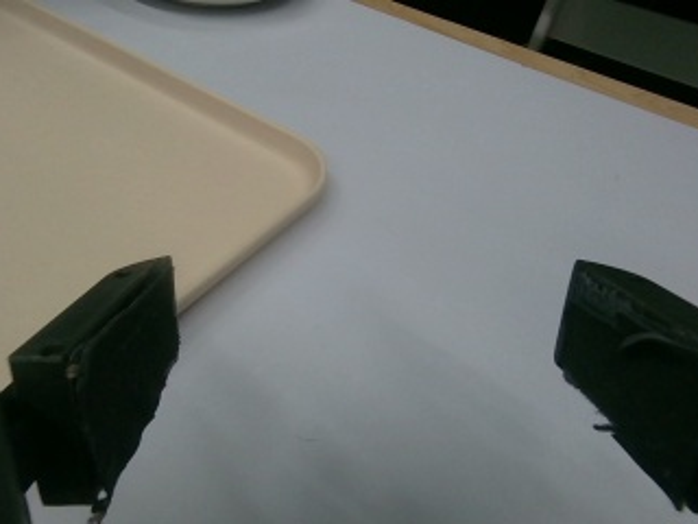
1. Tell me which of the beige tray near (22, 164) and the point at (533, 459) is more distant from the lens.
beige tray near (22, 164)
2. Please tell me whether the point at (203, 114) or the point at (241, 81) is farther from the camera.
point at (241, 81)
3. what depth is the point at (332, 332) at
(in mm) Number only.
184
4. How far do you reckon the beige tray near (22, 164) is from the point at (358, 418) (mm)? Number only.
198
